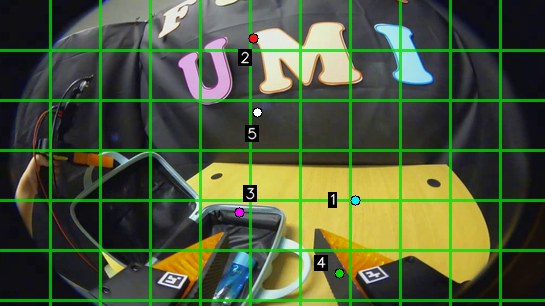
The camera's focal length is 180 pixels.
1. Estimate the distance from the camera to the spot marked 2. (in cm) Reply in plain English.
From the lens, the spot marked 2 is about 53.6 cm away.
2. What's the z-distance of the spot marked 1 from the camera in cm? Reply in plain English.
The camera depth at the spot marked 1 is 44.6 cm.
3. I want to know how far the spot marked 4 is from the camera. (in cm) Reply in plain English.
In camera coordinates, the spot marked 4 has a depth of 7.3 cm.
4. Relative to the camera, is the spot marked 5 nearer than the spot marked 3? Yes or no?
no
